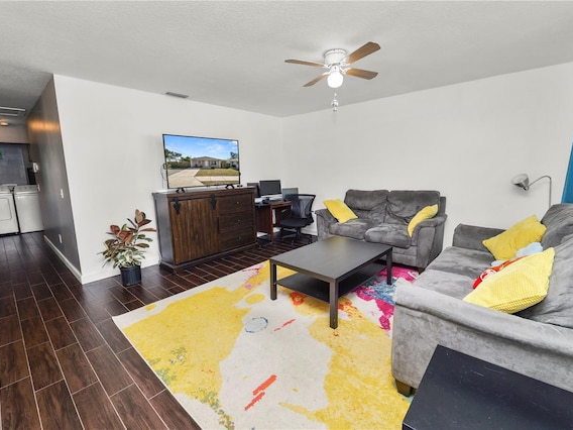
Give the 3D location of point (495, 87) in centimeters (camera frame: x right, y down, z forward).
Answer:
(258, -158, 331)

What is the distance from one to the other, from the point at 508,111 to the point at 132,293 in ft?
16.2

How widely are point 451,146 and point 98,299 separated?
4.77 metres

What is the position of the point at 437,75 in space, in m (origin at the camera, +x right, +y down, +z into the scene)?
(1.82, -1.69, 3.23)

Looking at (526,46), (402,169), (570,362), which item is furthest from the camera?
(402,169)

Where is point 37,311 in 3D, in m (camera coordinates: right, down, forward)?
(-2.44, 0.94, 2.58)

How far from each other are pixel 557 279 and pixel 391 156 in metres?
3.29

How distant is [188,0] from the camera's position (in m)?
1.69

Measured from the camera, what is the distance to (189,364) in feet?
5.99

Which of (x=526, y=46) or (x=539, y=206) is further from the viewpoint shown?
(x=539, y=206)

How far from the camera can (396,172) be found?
427 centimetres

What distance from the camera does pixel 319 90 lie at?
374 cm

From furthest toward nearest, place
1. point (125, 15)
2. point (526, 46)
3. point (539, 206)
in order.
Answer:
point (539, 206), point (526, 46), point (125, 15)

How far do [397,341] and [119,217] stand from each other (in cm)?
353

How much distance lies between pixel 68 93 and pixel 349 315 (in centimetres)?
384

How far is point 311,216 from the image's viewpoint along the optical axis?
5.00m

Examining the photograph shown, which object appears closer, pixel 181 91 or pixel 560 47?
pixel 560 47

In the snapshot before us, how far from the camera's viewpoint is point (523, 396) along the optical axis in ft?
2.98

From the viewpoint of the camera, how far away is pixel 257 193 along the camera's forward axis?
5.06m

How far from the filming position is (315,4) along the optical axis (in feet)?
5.84

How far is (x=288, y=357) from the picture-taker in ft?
6.13

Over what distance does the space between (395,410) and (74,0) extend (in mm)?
3092

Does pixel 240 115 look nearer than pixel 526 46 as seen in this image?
No
